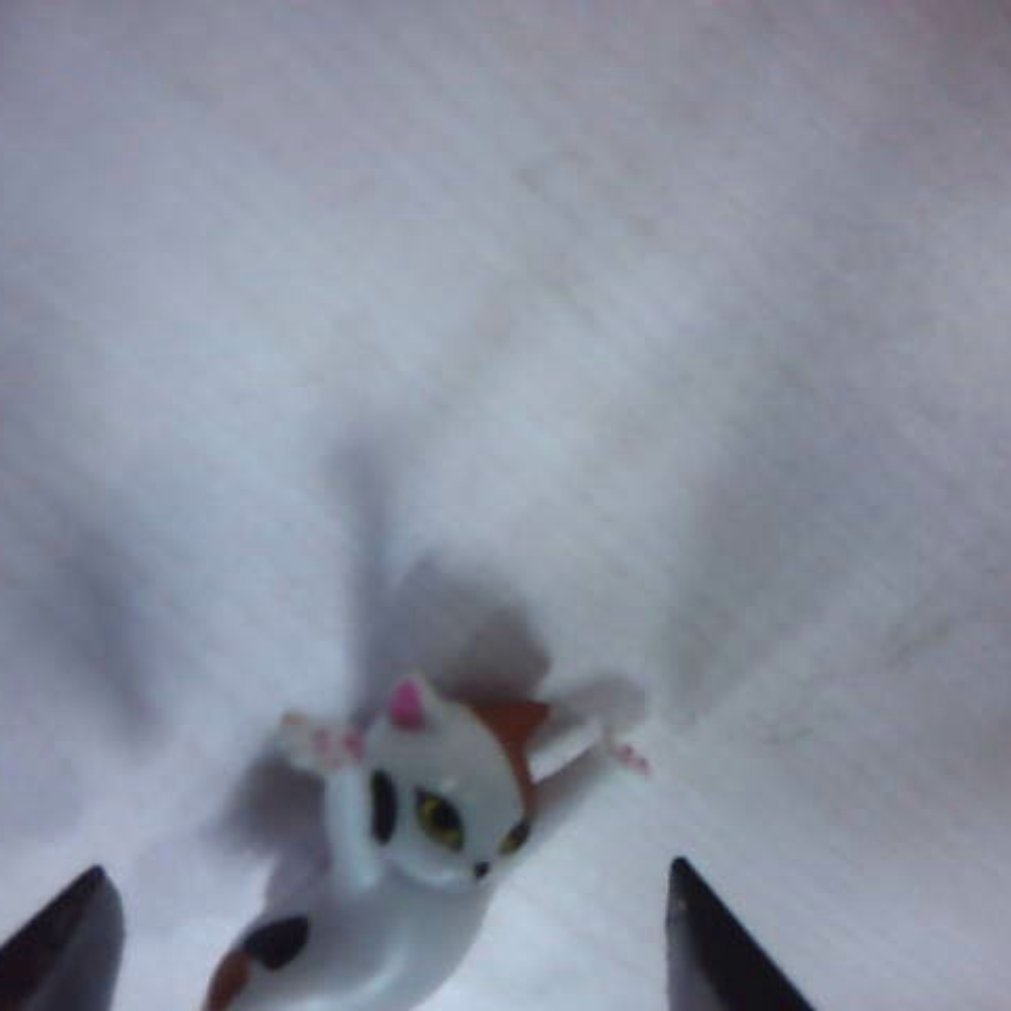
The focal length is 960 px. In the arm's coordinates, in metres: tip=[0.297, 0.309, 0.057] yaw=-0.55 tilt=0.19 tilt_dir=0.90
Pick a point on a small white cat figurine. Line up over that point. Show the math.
Small white cat figurine: pixel (437, 795)
Where the gripper would land: (399, 863)
Offset right in the picture ≈ 0.004 m
Offset up in the picture ≈ 0.007 m
Picture right, in the arm's axes = (cos(yaw), sin(yaw)) = (cos(-0.55), sin(-0.55)) = (0.853, -0.523)
Picture up, in the arm's axes = (-sin(yaw), cos(yaw)) = (0.523, 0.853)
Move = offset right × picture right + offset up × picture up = 0.004 × (0.853, -0.523) + 0.007 × (0.523, 0.853) = (0.007, 0.004) m
Goal = tip + move = (0.297, 0.309) + (0.007, 0.004) = (0.304, 0.313) m
Length of the move = √(0.007² + 0.004²) = 0.008 m
Lined up already (within 0.02 m)? 0.008 < 0.02, so yes
